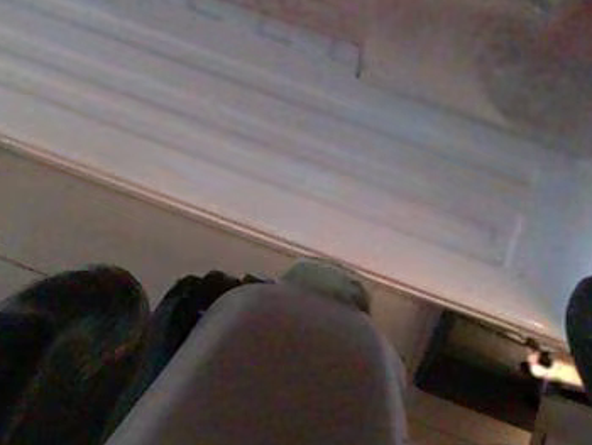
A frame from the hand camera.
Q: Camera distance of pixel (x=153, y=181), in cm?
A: Its depth is about 48.9 cm.
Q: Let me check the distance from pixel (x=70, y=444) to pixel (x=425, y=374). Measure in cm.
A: Somewhere around 45.8 cm.
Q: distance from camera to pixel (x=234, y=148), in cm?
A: 46.9 cm.
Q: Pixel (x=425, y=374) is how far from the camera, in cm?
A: Maybe 51.2 cm.
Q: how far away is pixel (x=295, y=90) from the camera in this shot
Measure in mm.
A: Looks like 452 mm.
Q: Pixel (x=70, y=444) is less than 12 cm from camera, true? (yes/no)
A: yes
